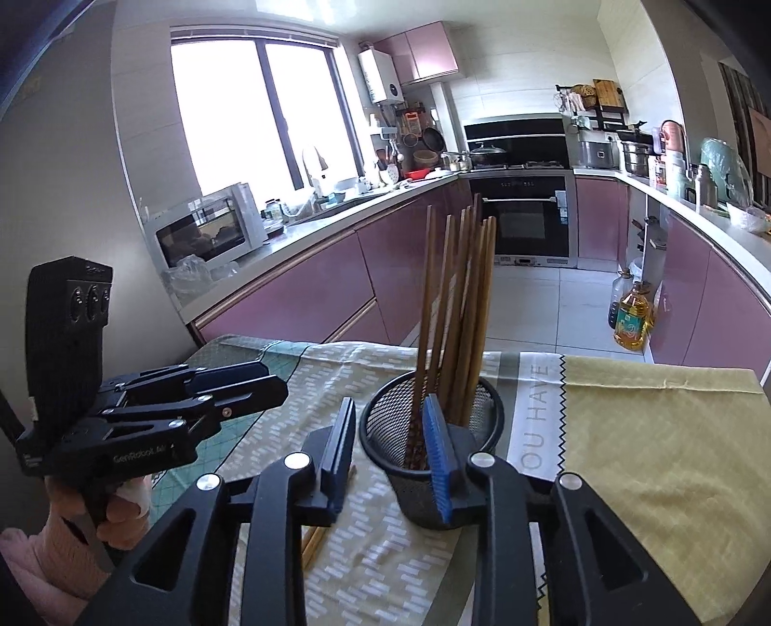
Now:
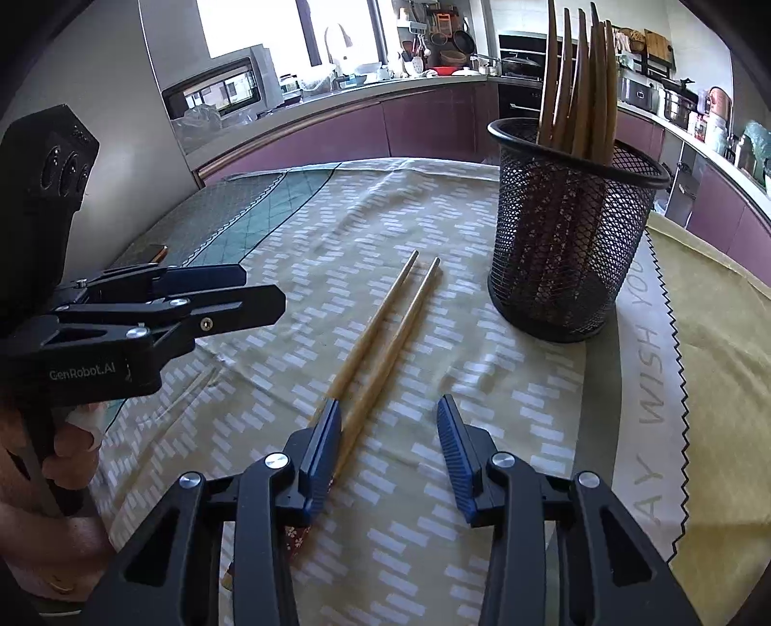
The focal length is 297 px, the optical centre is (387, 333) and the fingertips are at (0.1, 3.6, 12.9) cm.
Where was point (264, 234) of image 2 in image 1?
[250, 424]
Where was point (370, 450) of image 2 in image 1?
[314, 591]
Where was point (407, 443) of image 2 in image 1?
[334, 589]
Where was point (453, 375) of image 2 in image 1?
[362, 553]
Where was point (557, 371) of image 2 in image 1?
[432, 552]
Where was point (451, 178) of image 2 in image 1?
[388, 370]
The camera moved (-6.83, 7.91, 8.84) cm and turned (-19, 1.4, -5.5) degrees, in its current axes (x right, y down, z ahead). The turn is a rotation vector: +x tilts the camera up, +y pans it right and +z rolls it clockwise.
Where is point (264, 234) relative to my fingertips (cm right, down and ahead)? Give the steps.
Match in image 1: (250, 424)
Lens distortion: too large to triangulate
Depth ≈ 25.7 cm
Right of the camera ≈ -11.9 cm
Down from the camera ≈ -9.5 cm
From the fingertips = (right, down, depth) - fingertips = (-11.9, -9.5, 25.7) - (0.1, 3.6, 12.9) = (-12.0, -13.1, 12.8) cm
Between the fingers? no
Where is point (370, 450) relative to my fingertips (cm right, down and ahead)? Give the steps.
Match in image 1: (314, 591)
Lens distortion: too large to triangulate
Depth ≈ 12.0 cm
Right of the camera ≈ -0.7 cm
Down from the camera ≈ 5.0 cm
From the fingertips = (right, down, depth) - fingertips = (-0.7, 5.0, 12.0) - (0.1, 3.6, 12.9) = (-0.8, 1.4, -0.9) cm
Between the fingers? maybe
